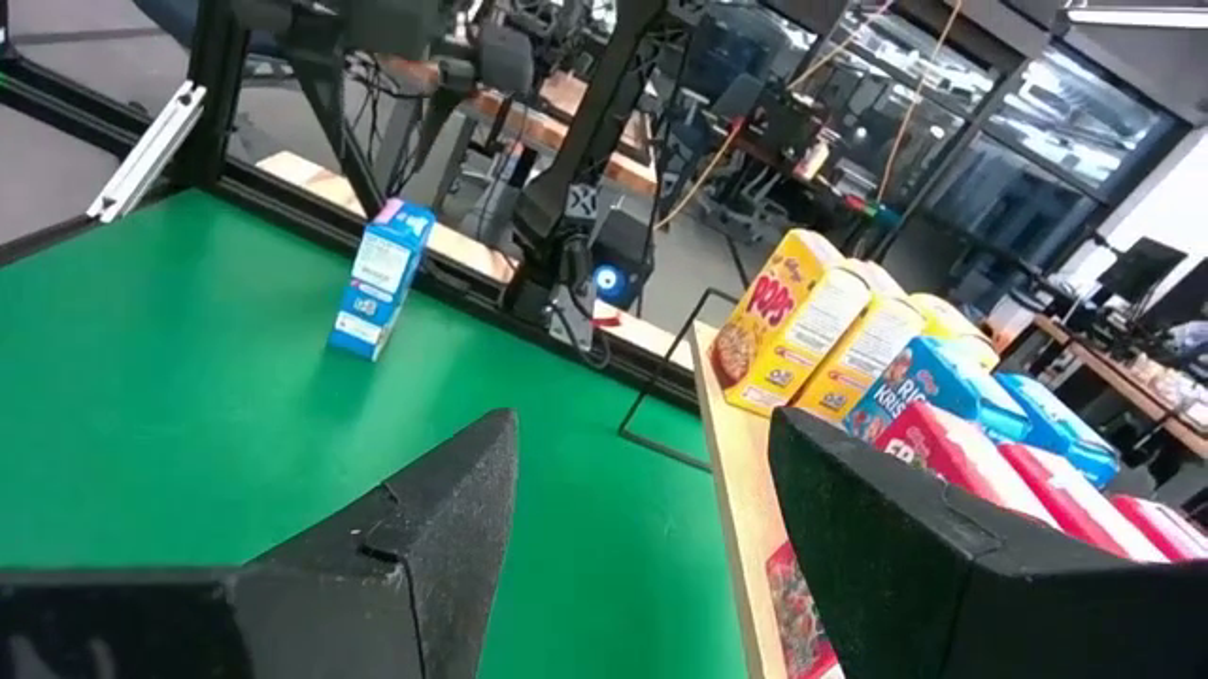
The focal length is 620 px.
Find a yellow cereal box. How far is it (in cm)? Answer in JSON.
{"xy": [799, 308], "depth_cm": 42.3}
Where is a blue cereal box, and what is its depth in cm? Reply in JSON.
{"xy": [937, 376], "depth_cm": 35.1}
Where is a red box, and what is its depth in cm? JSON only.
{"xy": [1076, 502], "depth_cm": 25.1}
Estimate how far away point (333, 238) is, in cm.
64.7
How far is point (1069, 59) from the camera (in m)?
4.204
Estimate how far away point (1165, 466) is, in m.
2.731
